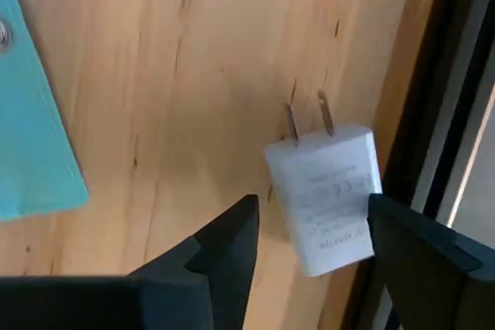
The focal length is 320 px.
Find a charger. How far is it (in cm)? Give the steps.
Pixel: (326, 202)
Edges: (279, 198), (377, 163)
Span in the image = √((377 - 279)² + (198 - 163)²) = 104 px
Real span ≈ 3.5 cm
Distance from the camera = focal length · real span / span in the image = 320 · 3.5 / 104 = 10.8 cm
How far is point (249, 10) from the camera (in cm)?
11.0
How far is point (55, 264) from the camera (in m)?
0.117
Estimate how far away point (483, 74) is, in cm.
11.8
